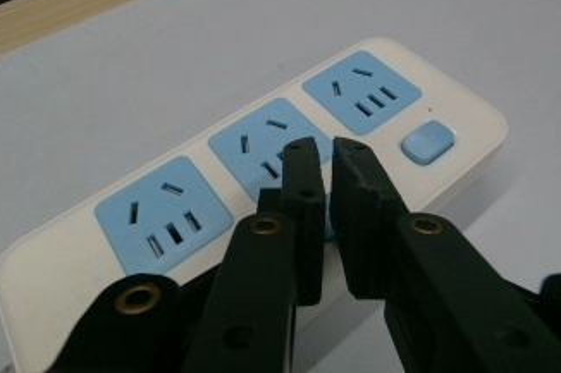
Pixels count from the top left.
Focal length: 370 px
Guess how far the blue switch at (429,141) is from the lens.
Options: 1.1 inches | 4.9 inches | 2.3 inches

4.9 inches

Hey, how wide's the blue switch at (429,141) (inches)?

0.5 inches

Judging from the image, how far is the power strip at (217,133) from the blue switch at (429,141)?
Options: 0.7 inches | 1.1 inches | 2.9 inches | 1.8 inches

2.9 inches

